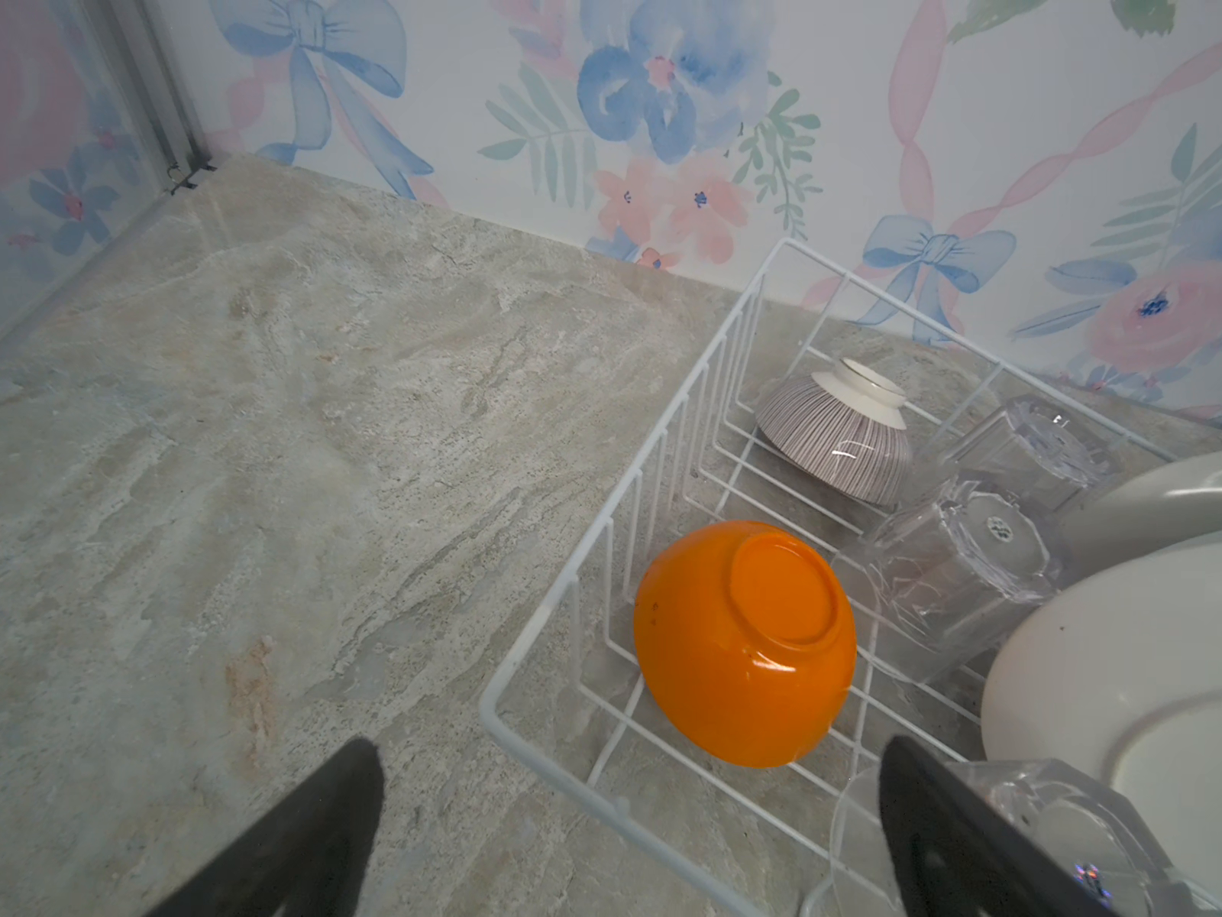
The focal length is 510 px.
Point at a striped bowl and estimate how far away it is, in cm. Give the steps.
Position in the image: (835, 436)
Endpoints: (779, 386), (911, 461)
Span in the image = √((911 − 779)² + (461 − 386)²) = 152 px
Physical span ≈ 9.6 cm
Depth = focal length × physical span / span in the image = 510 × 9.6 / 152 = 32.2 cm
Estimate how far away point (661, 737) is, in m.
0.263
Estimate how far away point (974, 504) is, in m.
0.265
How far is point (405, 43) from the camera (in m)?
0.397
